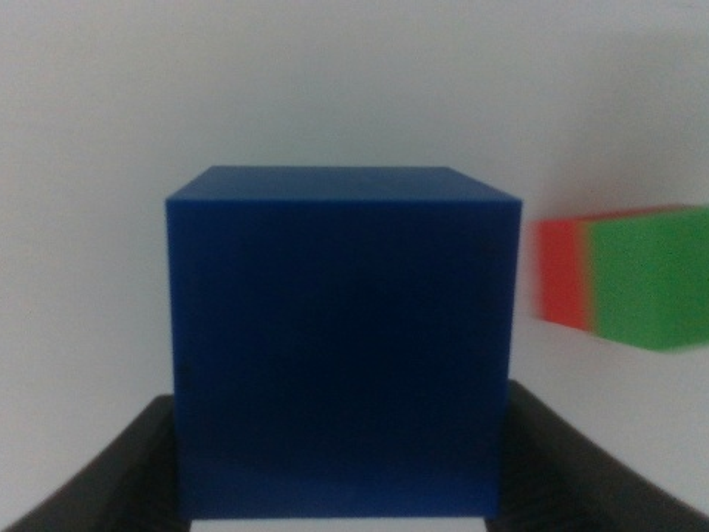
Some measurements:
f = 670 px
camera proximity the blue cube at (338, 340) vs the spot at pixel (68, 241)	blue cube at (338, 340)
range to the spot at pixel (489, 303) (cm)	10.9
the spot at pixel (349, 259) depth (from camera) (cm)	10.3
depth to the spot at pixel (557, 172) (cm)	33.0
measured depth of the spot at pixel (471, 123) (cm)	32.3
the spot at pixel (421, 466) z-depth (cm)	10.9
